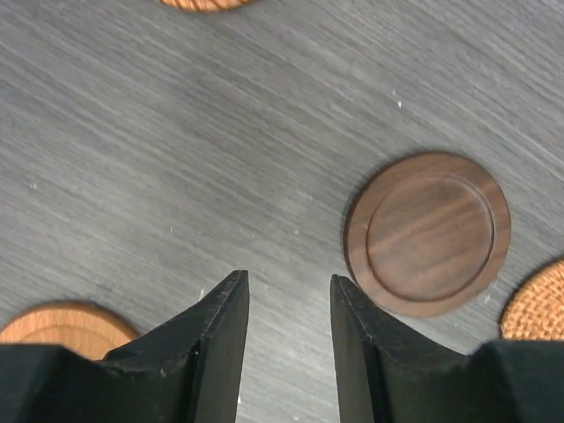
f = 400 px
**Question:** Left or right of the gripper: the light orange coaster at (83,327)? Tell me briefly.
**Answer:** Left, as far as I can tell.

**Question:** Determine the left-right offset of the dark walnut coaster at (427,231) from the fingertips. Answer in cm. Tell me briefly.
**Answer:** Maybe 7.3 centimeters to the right.

**Question:** For this image, determine the depth of the dark walnut coaster at (427,231). Answer in cm. Tell me briefly.
**Answer:** 20.9 centimeters.

